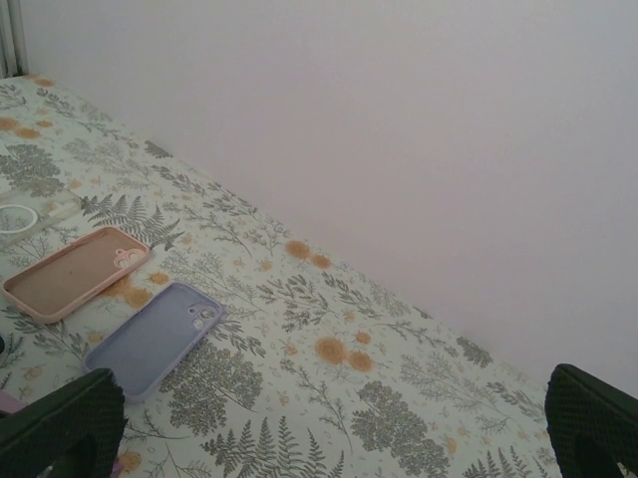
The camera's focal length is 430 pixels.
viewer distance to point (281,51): 559mm
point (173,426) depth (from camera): 415mm
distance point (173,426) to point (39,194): 377mm
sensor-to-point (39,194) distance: 582mm
